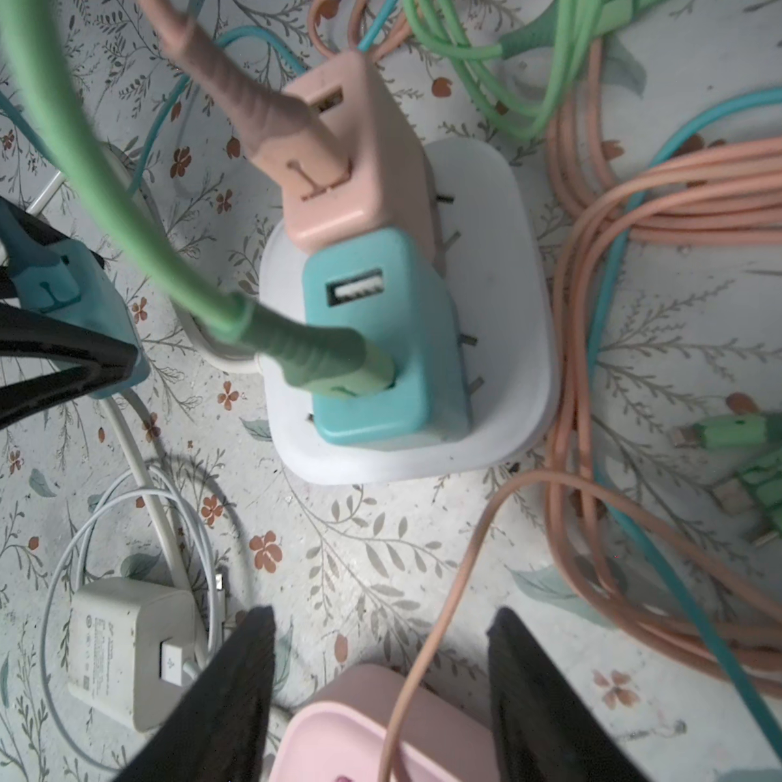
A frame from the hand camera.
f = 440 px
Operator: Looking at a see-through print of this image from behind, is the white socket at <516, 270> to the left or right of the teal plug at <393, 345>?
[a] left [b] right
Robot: a
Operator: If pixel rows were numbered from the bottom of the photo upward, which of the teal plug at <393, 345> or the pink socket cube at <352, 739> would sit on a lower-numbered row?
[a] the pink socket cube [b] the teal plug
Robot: a
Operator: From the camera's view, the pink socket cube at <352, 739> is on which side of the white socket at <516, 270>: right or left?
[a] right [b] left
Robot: b
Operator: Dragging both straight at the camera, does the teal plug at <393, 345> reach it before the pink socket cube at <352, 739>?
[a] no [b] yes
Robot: b
